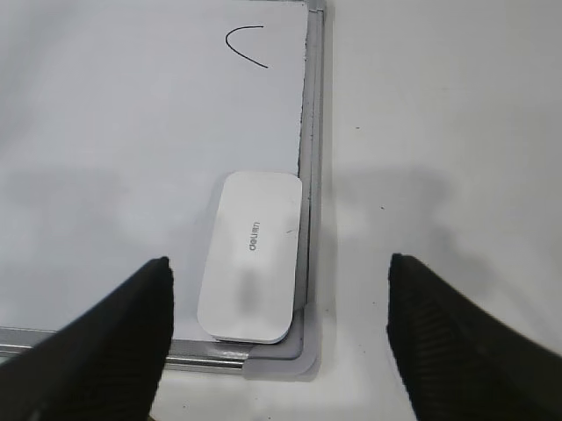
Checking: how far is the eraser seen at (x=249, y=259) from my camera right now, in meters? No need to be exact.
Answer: about 0.28 meters
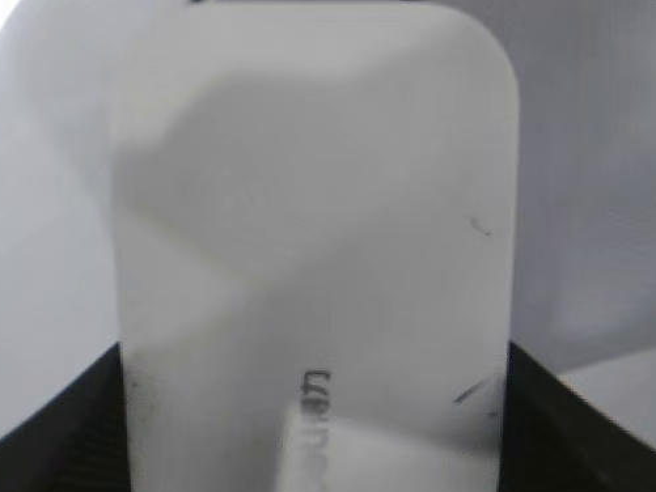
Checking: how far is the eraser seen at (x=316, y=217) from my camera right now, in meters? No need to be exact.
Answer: about 0.09 meters
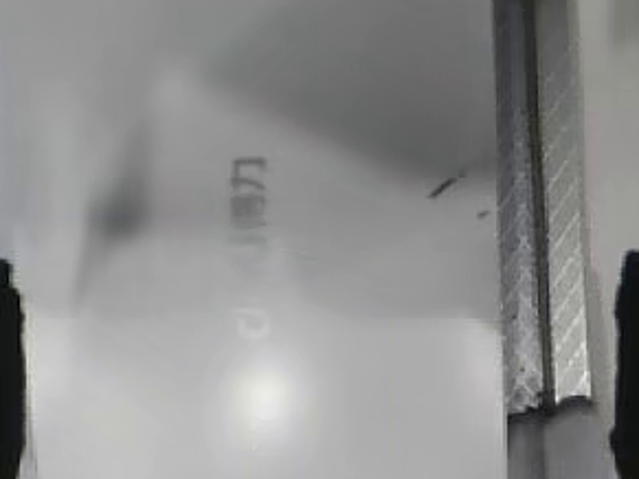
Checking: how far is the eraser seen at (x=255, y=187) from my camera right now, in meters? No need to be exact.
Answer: about 0.14 meters
